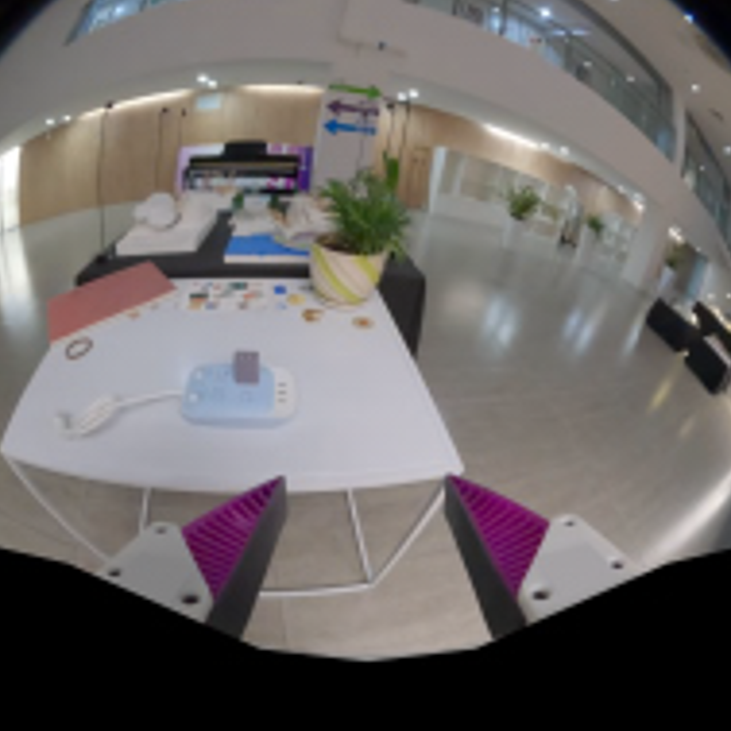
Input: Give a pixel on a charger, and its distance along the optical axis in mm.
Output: column 237, row 392, 484 millimeters
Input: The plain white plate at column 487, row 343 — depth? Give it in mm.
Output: Not in view.
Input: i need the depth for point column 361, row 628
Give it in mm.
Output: 839 millimeters.
